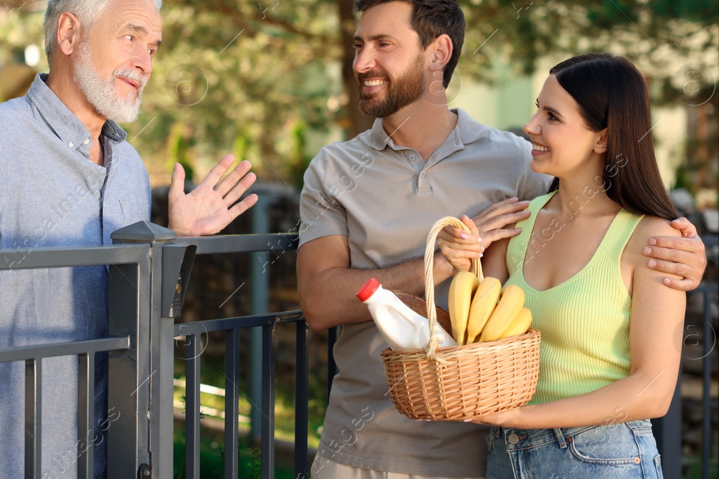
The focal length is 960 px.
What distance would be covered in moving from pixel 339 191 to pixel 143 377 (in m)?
0.75

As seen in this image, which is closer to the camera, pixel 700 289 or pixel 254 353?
pixel 700 289

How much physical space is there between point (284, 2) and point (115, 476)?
908cm

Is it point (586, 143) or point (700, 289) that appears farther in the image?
point (700, 289)

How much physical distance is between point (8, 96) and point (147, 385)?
22.3 metres

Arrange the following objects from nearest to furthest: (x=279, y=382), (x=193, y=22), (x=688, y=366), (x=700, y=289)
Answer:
(x=700, y=289) < (x=688, y=366) < (x=279, y=382) < (x=193, y=22)

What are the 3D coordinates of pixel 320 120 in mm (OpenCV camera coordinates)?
(-536, -1623, 13065)

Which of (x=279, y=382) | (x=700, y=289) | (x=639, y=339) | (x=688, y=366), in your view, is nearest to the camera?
(x=639, y=339)

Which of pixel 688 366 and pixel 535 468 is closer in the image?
pixel 535 468

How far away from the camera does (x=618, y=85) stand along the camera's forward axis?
2203 mm

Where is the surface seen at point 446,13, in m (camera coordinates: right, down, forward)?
(0.24, -0.63, 2.69)

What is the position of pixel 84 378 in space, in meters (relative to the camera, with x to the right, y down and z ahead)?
(-0.61, 0.31, 2.10)

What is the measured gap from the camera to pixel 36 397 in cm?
199

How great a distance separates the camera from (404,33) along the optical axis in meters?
2.62

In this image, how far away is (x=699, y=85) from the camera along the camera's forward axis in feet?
27.5

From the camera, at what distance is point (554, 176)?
2.41 m

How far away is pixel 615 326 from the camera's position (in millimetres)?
2145

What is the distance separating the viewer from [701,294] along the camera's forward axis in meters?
6.74

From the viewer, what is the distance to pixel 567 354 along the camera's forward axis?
2187 millimetres

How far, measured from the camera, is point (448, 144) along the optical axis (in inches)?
102

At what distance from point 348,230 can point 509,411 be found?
30.8 inches

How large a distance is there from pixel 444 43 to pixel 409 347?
41.4 inches

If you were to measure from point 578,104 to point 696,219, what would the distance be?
5.04 metres
